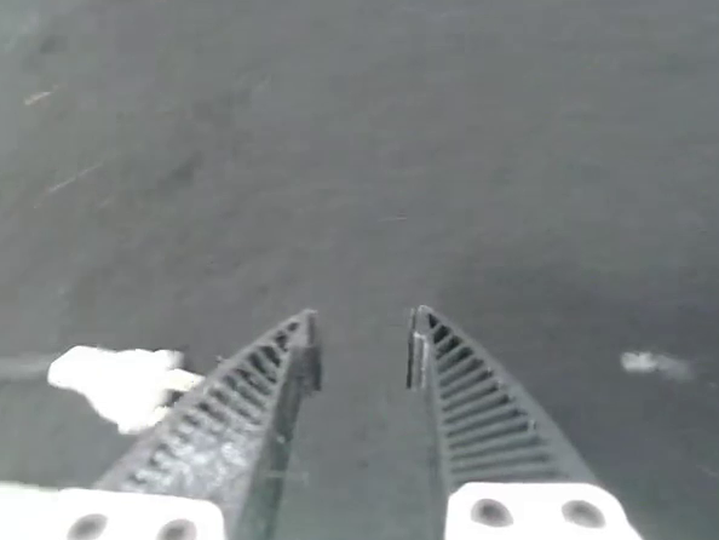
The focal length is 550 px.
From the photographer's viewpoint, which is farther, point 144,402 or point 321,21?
point 321,21

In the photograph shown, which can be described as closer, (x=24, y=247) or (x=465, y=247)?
(x=465, y=247)

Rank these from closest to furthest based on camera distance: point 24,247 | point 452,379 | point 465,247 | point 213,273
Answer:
point 452,379
point 465,247
point 213,273
point 24,247

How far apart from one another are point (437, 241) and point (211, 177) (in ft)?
0.279

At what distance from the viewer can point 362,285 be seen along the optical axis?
17.4cm

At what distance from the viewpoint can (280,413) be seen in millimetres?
103

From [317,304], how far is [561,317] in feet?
0.241

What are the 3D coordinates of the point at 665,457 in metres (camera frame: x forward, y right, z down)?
(0.144, 0.079, 0.048)

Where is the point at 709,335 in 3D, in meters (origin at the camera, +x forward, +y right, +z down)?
(0.147, 0.093, 0.017)

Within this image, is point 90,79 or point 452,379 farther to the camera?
point 90,79

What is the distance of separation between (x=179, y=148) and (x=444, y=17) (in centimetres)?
10.5

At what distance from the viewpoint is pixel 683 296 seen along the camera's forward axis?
15.0 cm

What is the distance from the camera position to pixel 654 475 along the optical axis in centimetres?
14.3

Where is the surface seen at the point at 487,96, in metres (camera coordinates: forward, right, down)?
(0.177, 0.041, -0.056)

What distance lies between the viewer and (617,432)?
14.8 centimetres

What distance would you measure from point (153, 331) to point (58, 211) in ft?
0.214

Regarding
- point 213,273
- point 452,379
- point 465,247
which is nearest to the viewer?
point 452,379

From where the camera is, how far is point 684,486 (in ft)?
0.463

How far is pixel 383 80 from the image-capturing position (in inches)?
7.37

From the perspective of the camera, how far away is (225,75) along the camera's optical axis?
0.204m

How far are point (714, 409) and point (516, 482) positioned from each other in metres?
0.090

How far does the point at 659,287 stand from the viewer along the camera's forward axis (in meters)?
0.152

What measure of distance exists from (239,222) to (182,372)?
5.3cm
